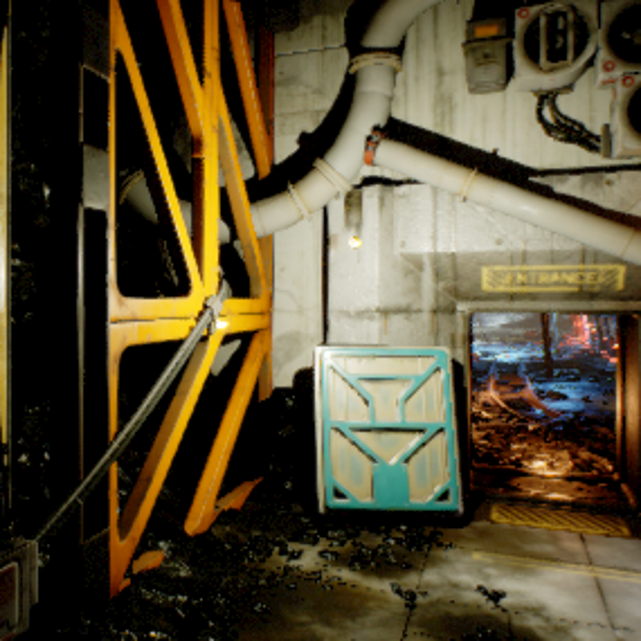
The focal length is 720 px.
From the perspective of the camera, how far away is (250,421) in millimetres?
9950

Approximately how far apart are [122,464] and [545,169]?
19.9ft

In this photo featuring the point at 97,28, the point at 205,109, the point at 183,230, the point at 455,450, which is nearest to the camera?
the point at 97,28

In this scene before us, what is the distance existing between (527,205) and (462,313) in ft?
5.49

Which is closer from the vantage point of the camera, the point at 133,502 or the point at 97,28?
the point at 97,28

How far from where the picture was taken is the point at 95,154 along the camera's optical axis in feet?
17.1

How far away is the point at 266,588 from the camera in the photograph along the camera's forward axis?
662cm

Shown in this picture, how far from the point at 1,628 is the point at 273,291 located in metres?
6.56

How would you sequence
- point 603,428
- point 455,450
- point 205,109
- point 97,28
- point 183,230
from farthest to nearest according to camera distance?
1. point 603,428
2. point 455,450
3. point 205,109
4. point 183,230
5. point 97,28

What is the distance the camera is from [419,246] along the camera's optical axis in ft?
30.6

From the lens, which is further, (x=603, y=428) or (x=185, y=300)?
(x=603, y=428)

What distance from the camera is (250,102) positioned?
9.22m

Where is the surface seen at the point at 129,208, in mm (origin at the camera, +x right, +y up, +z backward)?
(-2604, 1531, -9400)

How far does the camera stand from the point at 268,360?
988cm

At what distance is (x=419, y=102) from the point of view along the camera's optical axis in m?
9.58

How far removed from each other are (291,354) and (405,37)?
4.39 m

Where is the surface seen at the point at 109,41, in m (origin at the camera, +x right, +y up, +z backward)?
(-1.66, 2.20, -5.38)

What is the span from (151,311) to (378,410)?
141 inches

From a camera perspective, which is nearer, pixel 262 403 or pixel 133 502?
pixel 133 502

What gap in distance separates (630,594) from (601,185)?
14.2 feet

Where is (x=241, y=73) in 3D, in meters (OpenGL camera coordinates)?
(-1.03, 3.13, -8.98)

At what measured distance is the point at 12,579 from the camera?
4.11m

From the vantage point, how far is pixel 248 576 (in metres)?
6.89
